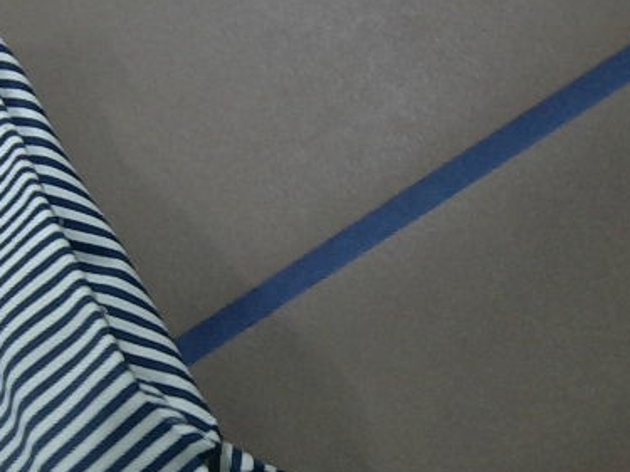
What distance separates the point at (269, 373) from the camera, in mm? about 224mm
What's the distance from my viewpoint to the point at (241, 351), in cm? about 22.8cm
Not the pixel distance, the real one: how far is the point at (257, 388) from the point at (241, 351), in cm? about 1.2cm
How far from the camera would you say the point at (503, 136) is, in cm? about 23.5cm
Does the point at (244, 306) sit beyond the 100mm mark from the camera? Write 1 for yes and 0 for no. 1
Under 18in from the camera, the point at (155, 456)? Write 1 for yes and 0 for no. 1
